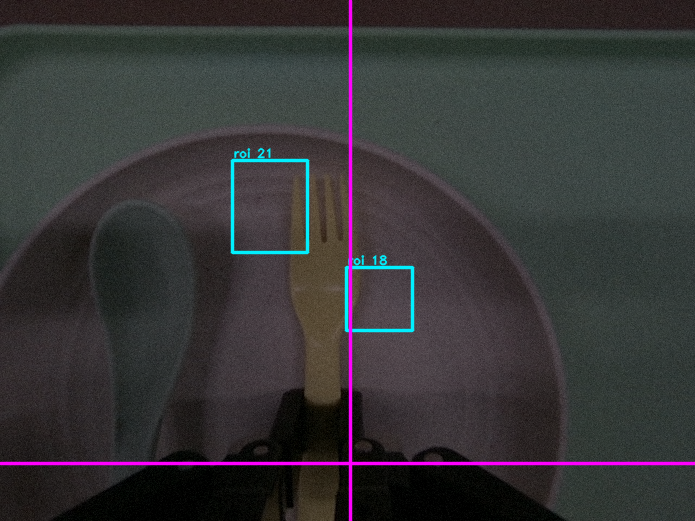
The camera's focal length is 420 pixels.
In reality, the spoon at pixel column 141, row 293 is 30 mm wide.
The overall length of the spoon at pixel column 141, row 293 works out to 80 mm.
